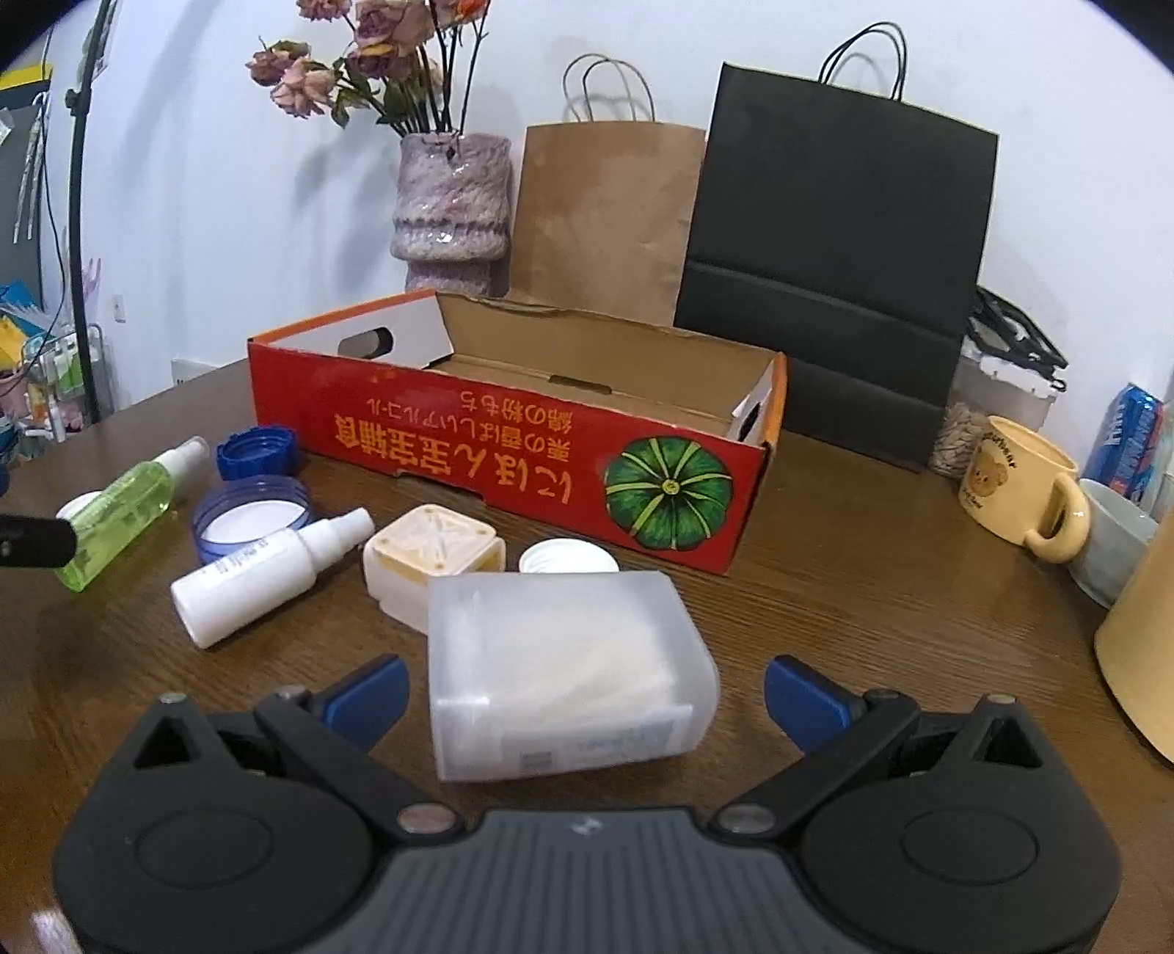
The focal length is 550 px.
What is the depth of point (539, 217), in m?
0.517
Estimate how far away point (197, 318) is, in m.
0.891
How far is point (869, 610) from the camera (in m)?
0.251
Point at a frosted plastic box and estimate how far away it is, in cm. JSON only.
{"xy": [569, 693], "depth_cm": 14.1}
